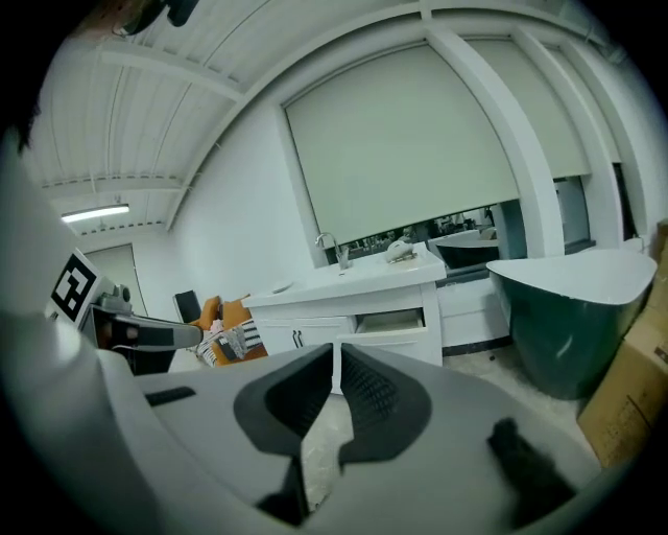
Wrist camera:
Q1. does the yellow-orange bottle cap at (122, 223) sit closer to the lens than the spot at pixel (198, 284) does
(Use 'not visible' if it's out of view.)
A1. not visible

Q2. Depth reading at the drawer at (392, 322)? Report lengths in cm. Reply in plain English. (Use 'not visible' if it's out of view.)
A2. The drawer at (392, 322) lies at roughly 67.1 cm from the camera.

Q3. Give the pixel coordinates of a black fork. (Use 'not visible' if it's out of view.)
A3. not visible

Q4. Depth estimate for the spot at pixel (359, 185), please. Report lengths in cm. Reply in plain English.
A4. In camera coordinates, the spot at pixel (359, 185) has a depth of 114.0 cm.

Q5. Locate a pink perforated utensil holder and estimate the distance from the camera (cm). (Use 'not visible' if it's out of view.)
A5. not visible

